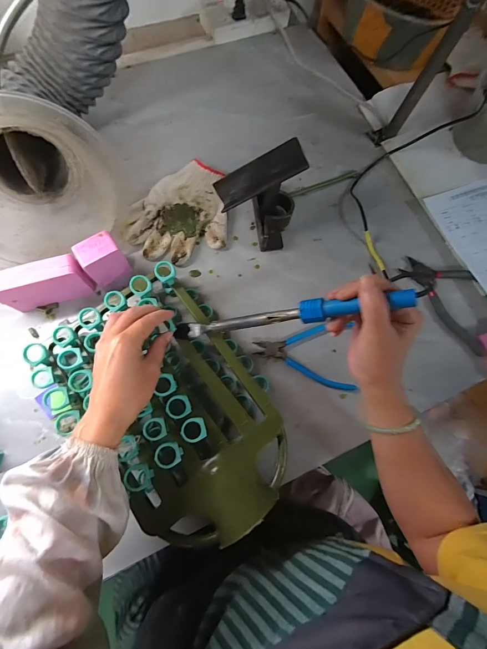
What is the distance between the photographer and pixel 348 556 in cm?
30.3

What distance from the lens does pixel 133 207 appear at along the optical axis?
509 millimetres

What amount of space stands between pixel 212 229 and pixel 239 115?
0.282 metres

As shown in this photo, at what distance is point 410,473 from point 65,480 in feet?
1.150

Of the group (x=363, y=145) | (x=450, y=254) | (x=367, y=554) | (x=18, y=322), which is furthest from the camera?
(x=363, y=145)

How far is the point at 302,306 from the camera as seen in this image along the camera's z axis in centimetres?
32.8

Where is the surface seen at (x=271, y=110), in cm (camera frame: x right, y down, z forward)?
(5.5, -42.2, 61.6)

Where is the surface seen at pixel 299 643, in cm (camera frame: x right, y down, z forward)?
(4.2, 24.1, 23.5)

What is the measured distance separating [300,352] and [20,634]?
0.384m

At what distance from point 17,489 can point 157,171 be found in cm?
50.5

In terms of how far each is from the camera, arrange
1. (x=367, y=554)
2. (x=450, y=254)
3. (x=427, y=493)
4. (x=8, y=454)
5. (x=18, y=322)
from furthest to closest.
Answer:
(x=450, y=254) → (x=18, y=322) → (x=8, y=454) → (x=427, y=493) → (x=367, y=554)

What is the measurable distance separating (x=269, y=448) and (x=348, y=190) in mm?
454

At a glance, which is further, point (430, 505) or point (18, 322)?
point (18, 322)

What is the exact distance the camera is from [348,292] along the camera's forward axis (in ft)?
0.992

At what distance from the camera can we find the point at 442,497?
334mm

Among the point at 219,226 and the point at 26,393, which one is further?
the point at 219,226

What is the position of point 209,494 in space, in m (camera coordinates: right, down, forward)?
(-0.037, 0.188, 0.345)

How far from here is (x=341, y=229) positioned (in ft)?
1.750

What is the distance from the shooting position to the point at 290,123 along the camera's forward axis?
2.018ft

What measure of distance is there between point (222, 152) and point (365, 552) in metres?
0.634

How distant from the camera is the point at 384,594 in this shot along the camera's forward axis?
24.5 centimetres

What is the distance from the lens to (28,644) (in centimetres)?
22.2

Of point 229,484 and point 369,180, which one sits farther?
point 369,180
